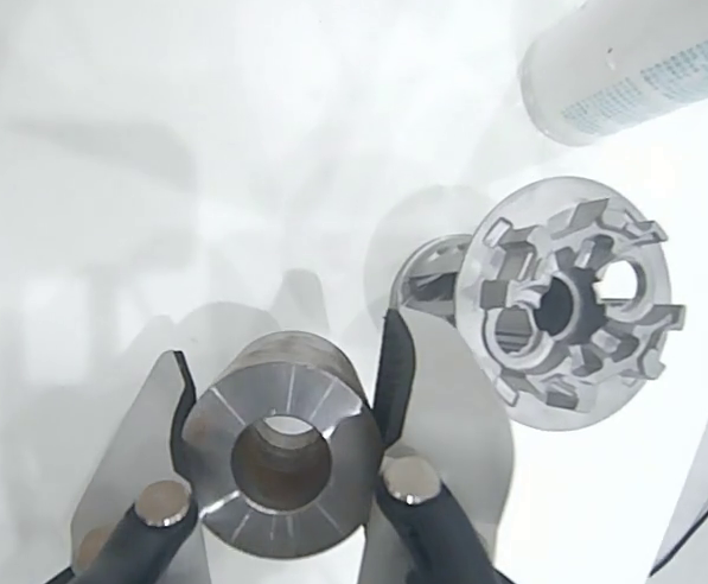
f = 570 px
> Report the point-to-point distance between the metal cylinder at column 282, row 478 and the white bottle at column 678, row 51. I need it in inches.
5.2
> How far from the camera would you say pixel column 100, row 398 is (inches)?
6.0
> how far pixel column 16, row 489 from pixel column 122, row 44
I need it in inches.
5.0
